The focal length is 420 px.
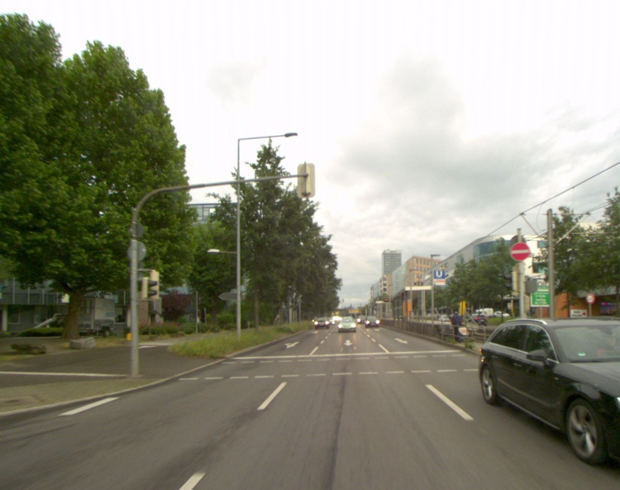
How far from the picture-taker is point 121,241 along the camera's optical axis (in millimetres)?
21460

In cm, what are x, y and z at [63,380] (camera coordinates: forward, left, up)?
(1181, 680, -380)

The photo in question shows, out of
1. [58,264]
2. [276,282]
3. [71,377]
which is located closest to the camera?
[71,377]

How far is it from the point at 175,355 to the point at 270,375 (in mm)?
7368

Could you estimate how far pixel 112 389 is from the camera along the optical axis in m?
10.4

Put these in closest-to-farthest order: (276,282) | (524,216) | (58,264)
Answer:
1. (58,264)
2. (524,216)
3. (276,282)

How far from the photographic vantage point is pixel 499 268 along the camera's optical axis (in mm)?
64664

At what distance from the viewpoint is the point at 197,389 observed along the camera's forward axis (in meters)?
10.0

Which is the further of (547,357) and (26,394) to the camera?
(26,394)

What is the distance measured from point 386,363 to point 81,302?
63.0 ft

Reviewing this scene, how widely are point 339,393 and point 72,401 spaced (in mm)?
5701

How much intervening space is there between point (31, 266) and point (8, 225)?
2.28 meters

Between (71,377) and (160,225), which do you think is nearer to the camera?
(71,377)

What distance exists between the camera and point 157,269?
23.9m

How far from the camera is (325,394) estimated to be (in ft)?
28.2

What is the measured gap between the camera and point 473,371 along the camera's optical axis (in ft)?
23.3

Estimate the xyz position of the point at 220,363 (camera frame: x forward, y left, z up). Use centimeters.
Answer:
(1575, 337, -455)

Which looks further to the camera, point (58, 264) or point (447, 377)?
point (58, 264)

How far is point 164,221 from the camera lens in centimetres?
2484

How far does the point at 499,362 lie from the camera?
19.1ft

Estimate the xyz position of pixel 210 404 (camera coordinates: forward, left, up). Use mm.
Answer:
(8276, 1997, -3238)

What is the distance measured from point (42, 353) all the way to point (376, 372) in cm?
1362

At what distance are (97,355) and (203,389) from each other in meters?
9.89
